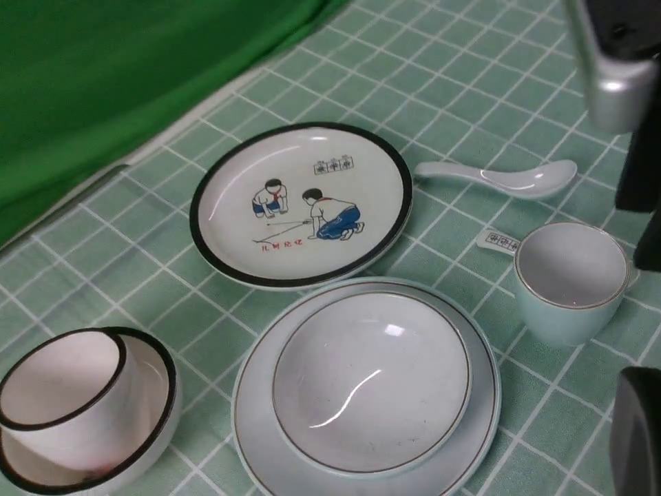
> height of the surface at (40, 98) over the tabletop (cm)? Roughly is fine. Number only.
8
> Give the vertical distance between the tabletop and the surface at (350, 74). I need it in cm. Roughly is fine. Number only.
0
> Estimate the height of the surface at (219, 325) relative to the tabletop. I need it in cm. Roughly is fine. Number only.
0
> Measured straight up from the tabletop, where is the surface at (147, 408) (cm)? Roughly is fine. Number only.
5
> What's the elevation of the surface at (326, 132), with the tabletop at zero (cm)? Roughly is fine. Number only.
2
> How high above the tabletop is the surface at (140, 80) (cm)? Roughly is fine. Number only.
5
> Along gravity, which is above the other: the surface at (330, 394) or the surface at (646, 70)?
surface at (646, 70)
